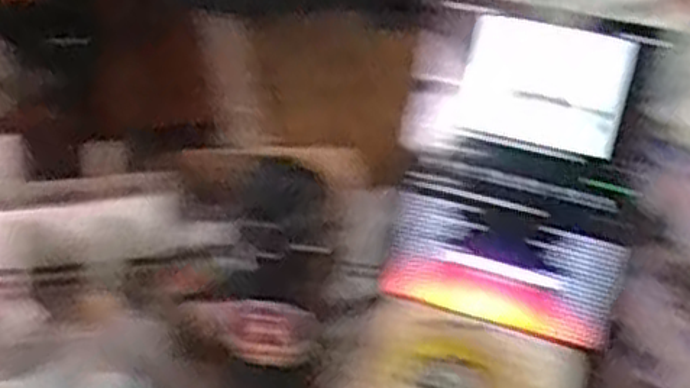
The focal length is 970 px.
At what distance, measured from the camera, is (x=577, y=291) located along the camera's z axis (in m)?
0.731

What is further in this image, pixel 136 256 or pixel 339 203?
pixel 339 203

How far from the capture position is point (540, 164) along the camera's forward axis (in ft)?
2.365

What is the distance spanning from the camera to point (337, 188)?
3.321 ft

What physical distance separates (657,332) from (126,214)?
0.452 meters

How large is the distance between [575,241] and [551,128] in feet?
0.288

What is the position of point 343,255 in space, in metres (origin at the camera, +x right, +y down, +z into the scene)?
(-0.002, 0.063, 1.000)

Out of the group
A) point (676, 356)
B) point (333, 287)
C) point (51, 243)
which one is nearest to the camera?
point (676, 356)

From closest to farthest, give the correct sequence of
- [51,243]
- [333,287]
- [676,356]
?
[676,356] < [51,243] < [333,287]

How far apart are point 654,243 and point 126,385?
0.401m

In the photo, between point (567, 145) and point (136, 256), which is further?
point (136, 256)

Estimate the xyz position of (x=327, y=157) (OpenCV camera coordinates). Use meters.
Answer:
(-0.018, -0.038, 0.994)

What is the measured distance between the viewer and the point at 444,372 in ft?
2.277

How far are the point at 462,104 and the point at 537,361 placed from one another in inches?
7.53

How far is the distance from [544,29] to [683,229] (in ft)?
0.564

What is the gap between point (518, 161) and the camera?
0.722 metres

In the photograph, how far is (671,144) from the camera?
0.714 m

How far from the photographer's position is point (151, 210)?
0.867 meters

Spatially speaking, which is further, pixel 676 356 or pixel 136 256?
pixel 136 256

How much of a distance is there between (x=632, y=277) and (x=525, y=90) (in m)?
0.157

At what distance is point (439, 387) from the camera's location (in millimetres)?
689

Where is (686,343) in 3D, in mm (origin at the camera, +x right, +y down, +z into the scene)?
(239, 105, 697)

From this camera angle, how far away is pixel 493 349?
0.704m
